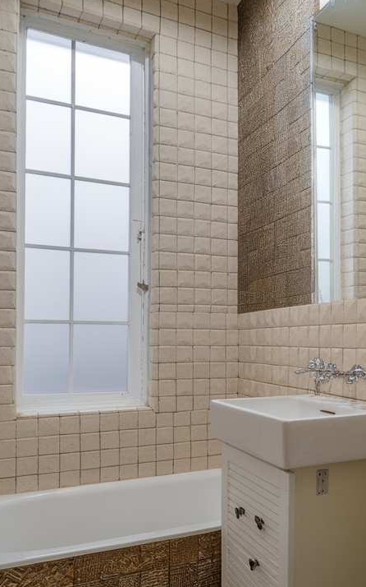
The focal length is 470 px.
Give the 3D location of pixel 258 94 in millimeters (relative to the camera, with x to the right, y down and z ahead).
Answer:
(379, -957, 2464)

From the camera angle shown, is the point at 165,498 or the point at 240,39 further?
the point at 240,39

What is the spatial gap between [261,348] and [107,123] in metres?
1.35

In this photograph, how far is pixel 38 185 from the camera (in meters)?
2.35

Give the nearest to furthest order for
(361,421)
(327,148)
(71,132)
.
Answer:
(361,421) < (327,148) < (71,132)

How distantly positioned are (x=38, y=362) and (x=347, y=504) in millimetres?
1546

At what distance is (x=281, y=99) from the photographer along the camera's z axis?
7.38ft

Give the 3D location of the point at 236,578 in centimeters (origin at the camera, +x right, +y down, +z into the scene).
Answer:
(18, 94, 144)

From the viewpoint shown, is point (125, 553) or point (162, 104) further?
point (162, 104)

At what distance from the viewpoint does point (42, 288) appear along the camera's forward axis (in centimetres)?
230

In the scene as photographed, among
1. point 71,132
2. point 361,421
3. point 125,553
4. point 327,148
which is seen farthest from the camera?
point 71,132

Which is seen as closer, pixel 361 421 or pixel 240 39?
pixel 361 421

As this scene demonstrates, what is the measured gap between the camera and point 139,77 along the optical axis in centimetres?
259

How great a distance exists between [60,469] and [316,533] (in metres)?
1.30

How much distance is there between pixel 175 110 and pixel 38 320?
1246mm

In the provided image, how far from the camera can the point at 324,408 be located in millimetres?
1547

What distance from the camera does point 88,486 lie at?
83.2 inches

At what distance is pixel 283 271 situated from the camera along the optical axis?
2142 mm

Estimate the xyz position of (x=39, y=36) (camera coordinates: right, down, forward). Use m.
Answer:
(-0.65, -1.17, 2.44)

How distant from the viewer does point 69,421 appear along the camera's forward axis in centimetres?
215

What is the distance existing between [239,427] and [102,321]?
115 centimetres

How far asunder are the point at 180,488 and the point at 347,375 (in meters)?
1.11

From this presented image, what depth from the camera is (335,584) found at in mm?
1213
